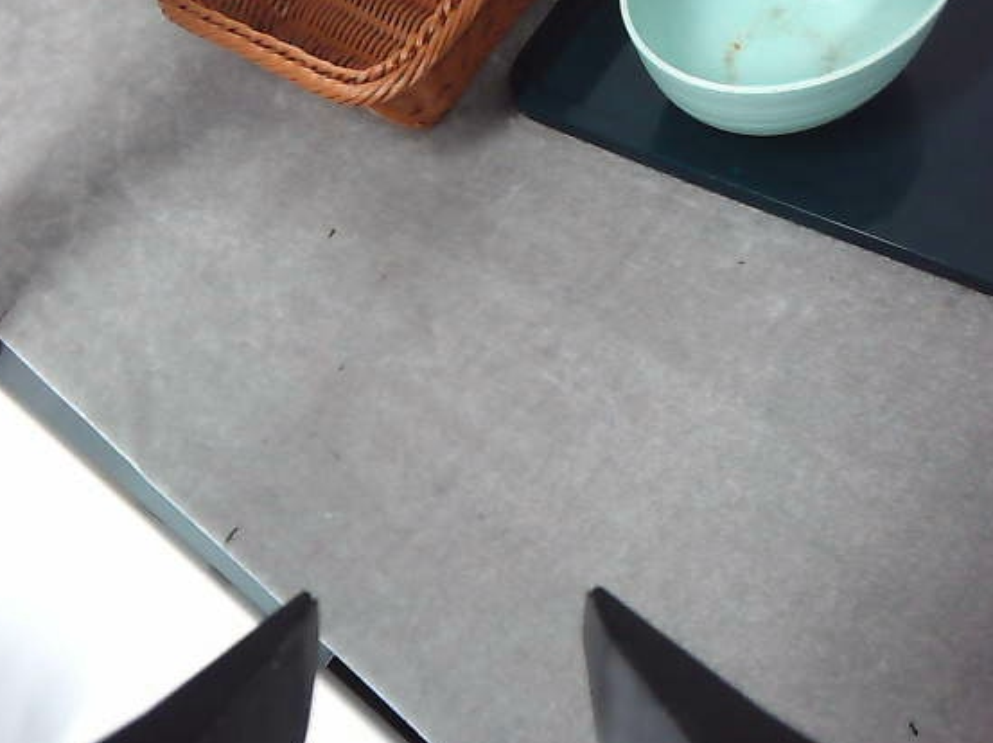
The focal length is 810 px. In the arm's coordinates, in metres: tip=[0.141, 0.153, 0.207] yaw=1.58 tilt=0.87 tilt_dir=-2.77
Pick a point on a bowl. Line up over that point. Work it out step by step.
Bowl: pixel (774, 56)
Where the gripper would land: (654, 719)
Error right in the image: about 0.080 m
Error up in the image: about 0.268 m
Image right, in the arm's axes = (cos(yaw), sin(yaw)) = (cos(1.58), sin(1.58)) = (-0.009, 1.000)
Image up, in the arm's axes = (-sin(yaw), cos(yaw)) = (-1.000, -0.009)
Move = error right * image right + error up * image up = 0.080 * (-0.009, 1.000) + 0.268 * (-1.000, -0.009) = (-0.269, 0.078) m
New position = tip + move = (0.141, 0.153) + (-0.269, 0.078) = (-0.128, 0.231) m
Distance to move = sqrt((-0.269)^2 + 0.078^2) = 0.280 m
Lined up before moving (within 0.02 m)? 0.280 >= 0.02, so no
